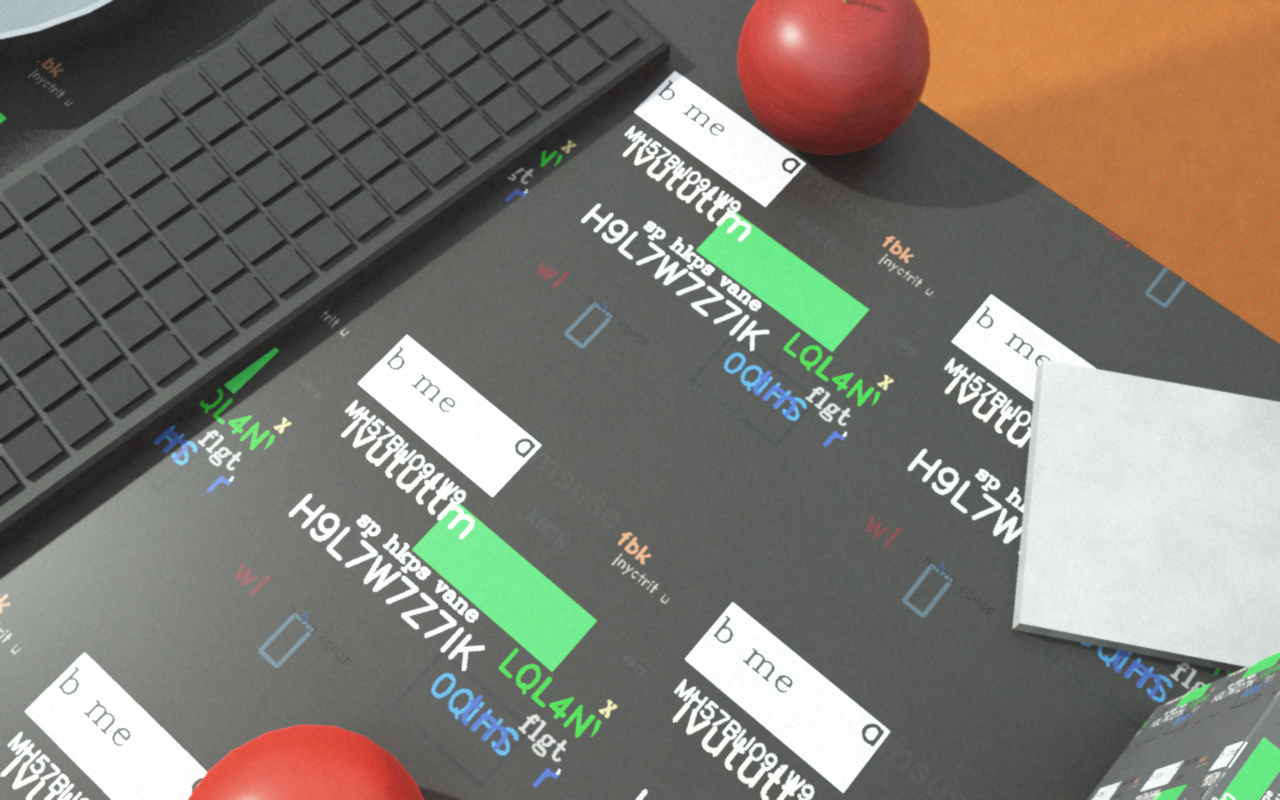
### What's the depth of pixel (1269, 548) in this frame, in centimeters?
Approximately 49.2 cm.

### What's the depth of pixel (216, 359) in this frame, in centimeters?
Approximately 51.3 cm.

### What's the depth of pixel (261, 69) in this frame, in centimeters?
Approximately 56.3 cm.

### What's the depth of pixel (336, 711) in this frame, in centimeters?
Approximately 47.6 cm.

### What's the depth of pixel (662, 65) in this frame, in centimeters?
Approximately 58.3 cm.

